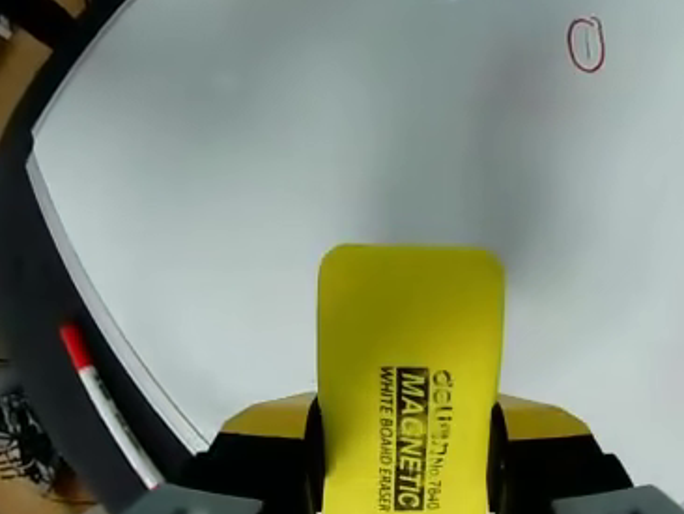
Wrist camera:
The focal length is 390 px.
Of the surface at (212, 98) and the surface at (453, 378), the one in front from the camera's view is the surface at (453, 378).
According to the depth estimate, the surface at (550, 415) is 7.9cm from the camera.
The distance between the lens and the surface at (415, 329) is 9.0cm.
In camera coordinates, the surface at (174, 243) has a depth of 22.6cm.
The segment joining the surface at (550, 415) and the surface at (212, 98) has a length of 23.9cm.
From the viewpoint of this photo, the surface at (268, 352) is 20.9cm away.
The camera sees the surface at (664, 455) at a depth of 15.3cm.
